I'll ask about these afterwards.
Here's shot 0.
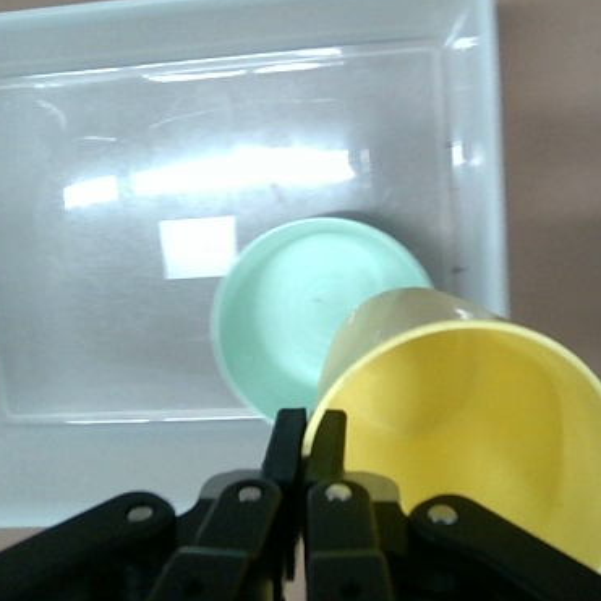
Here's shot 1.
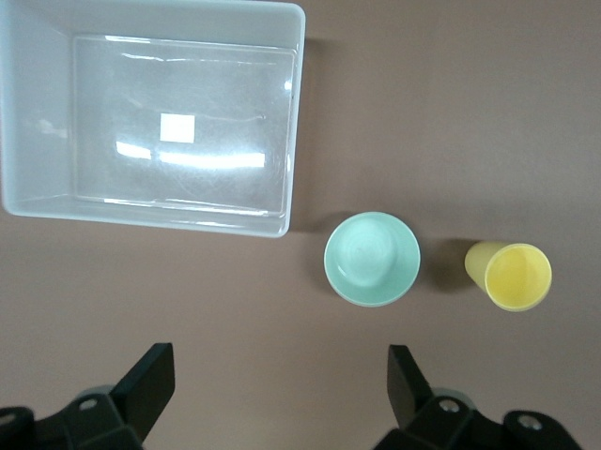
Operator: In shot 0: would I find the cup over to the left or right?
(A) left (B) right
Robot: B
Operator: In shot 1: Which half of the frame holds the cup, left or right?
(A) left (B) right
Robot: B
